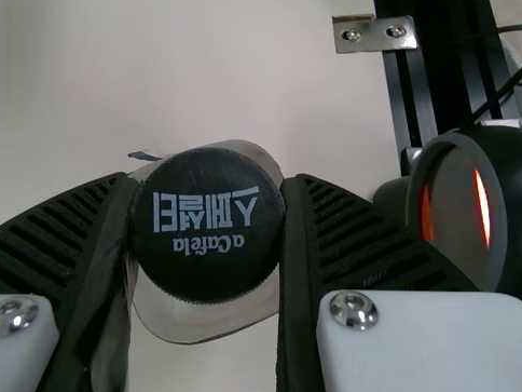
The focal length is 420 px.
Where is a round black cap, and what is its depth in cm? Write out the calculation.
Position in the image: (209, 210)
Opposite edges: (199, 301), (214, 148)
Apparent size = sqrt((214 - 199)^2 + (301 - 148)^2) = 154 px
Real size: about 3.9 cm
Distance from the camera = focal length * real size / apparent size = 420 * 3.9 / 154 = 10.6 cm
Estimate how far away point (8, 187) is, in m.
0.355
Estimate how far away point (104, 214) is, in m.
0.103
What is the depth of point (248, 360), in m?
0.300
